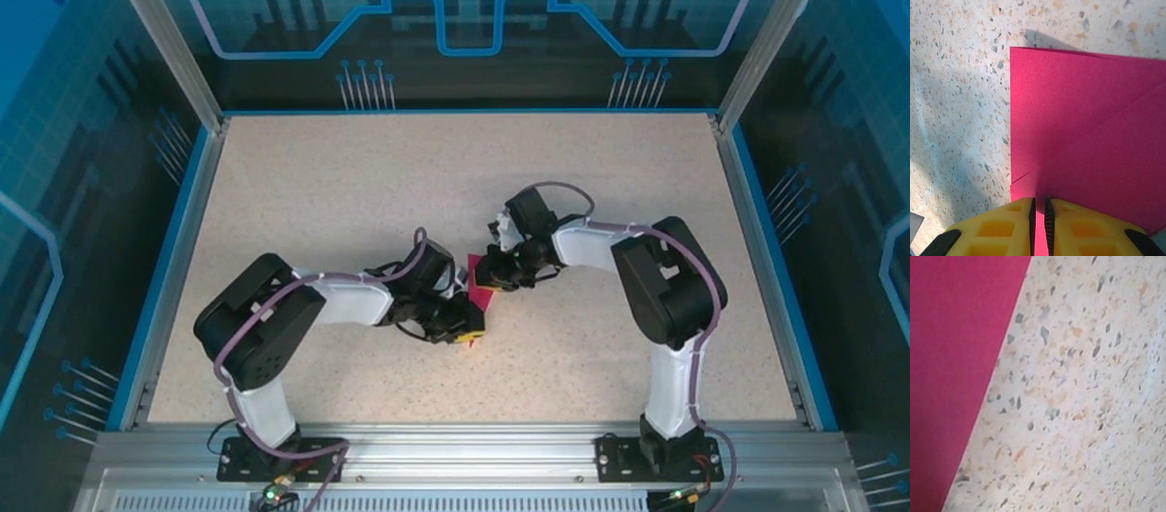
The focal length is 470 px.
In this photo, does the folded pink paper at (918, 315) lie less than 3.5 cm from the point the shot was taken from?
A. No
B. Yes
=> A
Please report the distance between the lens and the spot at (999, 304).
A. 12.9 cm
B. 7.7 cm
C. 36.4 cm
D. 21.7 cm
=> B
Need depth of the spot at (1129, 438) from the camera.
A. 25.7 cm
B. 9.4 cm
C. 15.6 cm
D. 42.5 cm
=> C
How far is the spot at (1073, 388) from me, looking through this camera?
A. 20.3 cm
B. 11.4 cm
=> B
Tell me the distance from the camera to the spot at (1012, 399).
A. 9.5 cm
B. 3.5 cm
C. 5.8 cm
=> A
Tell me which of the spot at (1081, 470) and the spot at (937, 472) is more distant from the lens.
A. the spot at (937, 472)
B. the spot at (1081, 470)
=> B
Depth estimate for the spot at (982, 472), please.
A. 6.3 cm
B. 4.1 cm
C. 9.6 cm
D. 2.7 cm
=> C
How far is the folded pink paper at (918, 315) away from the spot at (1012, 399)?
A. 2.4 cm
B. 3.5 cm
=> B
